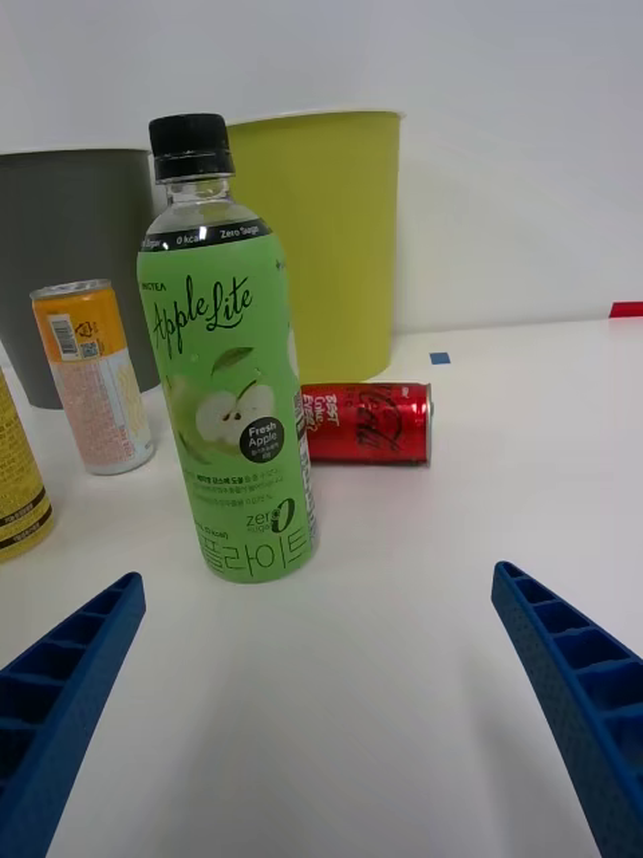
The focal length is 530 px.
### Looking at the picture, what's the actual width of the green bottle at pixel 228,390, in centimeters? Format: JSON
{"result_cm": 6}

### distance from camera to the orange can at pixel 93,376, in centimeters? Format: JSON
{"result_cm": 35}

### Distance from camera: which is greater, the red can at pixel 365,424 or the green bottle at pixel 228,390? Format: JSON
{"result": "red can"}

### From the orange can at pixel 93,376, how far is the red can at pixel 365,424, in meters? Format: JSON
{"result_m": 0.19}

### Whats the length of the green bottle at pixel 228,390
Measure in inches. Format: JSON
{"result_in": 8}

